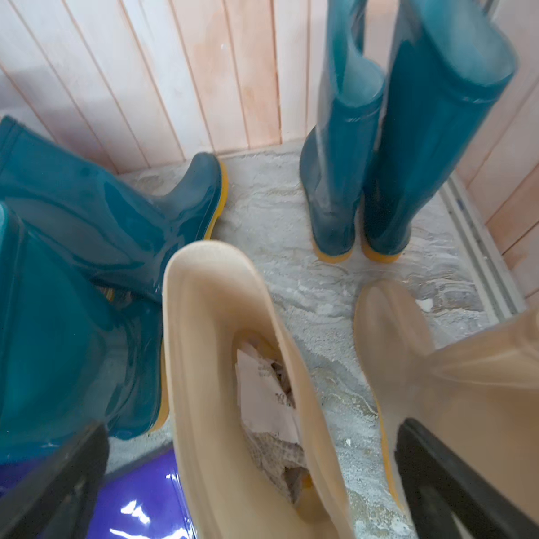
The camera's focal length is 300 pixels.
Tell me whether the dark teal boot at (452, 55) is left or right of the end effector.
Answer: Right
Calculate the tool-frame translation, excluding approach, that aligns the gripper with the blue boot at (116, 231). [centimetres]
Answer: 17.0 centimeters to the left, 4.1 centimeters down
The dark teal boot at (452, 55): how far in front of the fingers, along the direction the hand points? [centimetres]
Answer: About 19.1 centimeters
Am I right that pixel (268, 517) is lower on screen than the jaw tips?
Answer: Yes
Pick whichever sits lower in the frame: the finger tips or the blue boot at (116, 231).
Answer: The finger tips
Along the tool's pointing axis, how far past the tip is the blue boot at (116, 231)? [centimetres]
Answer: About 28.3 centimeters
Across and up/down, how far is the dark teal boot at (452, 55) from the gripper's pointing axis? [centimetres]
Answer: 13.9 centimeters to the right, 11.7 centimeters up
